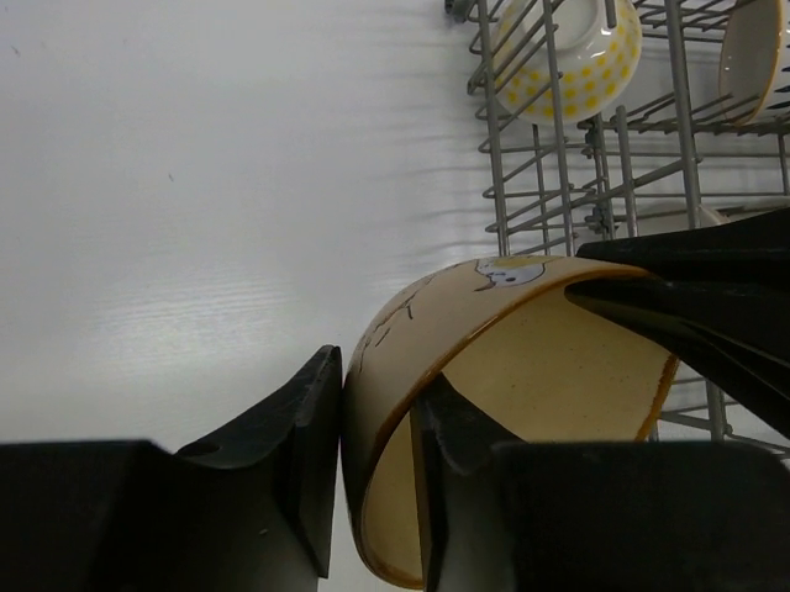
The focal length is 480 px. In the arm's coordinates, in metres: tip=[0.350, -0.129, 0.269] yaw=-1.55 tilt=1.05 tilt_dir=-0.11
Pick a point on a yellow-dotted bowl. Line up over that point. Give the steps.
Yellow-dotted bowl: at (599, 56)
Where the gripper would land: (379, 355)
Gap right in the picture ≈ 0.189 m
Gap up in the picture ≈ 0.223 m
Picture right, in the arm's axes = (cos(yaw), sin(yaw)) = (cos(-1.55), sin(-1.55)) = (0.021, -1.000)
Picture up, in the arm's axes = (-sin(yaw), cos(yaw)) = (1.000, 0.021)
Move = gap right * picture right + gap up * picture up = 0.189 * (0.021, -1.000) + 0.223 * (1.000, 0.021) = (0.227, -0.184) m
Target = tip + move = (0.350, -0.129) + (0.227, -0.184) = (0.577, -0.313) m
Length of the move = sqrt(0.227^2 + (-0.184)^2) = 0.292 m
Lined up already (within 0.02 m)? 0.292 >= 0.02, so no
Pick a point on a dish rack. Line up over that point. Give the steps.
Dish rack: at (565, 184)
Where the gripper would land: (379, 355)
Gap right in the picture ≈ 0.130 m
Gap up in the picture ≈ 0.104 m
Picture right, in the arm's axes = (cos(yaw), sin(yaw)) = (cos(-1.55), sin(-1.55)) = (0.021, -1.000)
Picture up, in the arm's axes = (-sin(yaw), cos(yaw)) = (1.000, 0.021)
Move = gap right * picture right + gap up * picture up = 0.130 * (0.021, -1.000) + 0.104 * (1.000, 0.021) = (0.107, -0.128) m
Target = tip + move = (0.350, -0.129) + (0.107, -0.128) = (0.457, -0.257) m
Length of the move = sqrt(0.107^2 + (-0.128)^2) = 0.167 m
Lined up already (within 0.02 m)? 0.167 >= 0.02, so no
